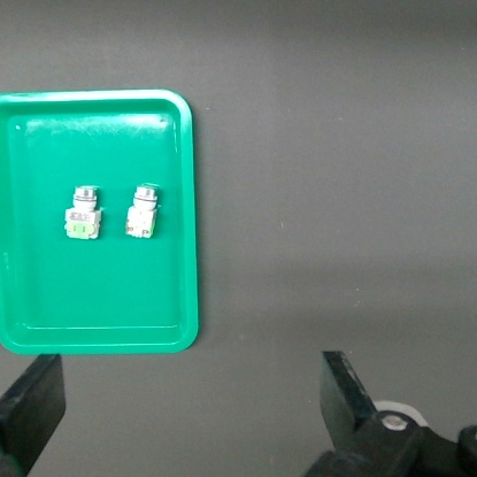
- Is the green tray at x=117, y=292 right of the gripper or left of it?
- Should be left.
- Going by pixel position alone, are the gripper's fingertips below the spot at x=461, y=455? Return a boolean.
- False.
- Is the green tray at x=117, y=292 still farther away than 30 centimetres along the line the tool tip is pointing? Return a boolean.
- true
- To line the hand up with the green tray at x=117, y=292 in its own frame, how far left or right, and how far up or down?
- You'd move 12.9 centimetres left and 7.9 centimetres down.
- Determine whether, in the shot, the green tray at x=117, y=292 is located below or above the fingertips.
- The green tray at x=117, y=292 appears above the fingertips in the shot.
